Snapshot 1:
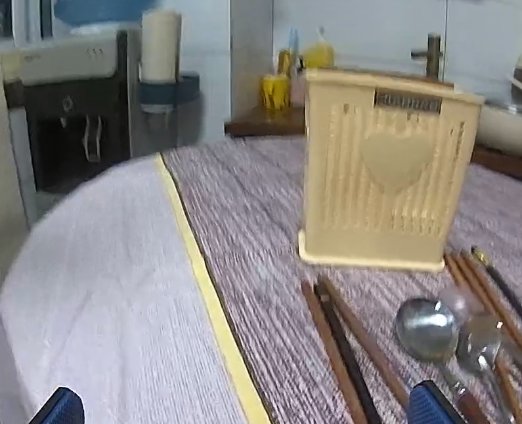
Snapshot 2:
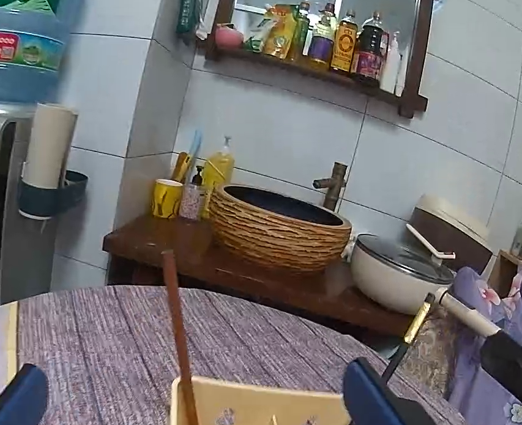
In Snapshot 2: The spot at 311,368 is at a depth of 527 millimeters.
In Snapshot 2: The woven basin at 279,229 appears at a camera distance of 825 millimeters.
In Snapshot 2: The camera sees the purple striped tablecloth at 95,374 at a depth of 367 millimeters.
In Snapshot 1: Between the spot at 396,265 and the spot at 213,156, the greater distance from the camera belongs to the spot at 213,156.
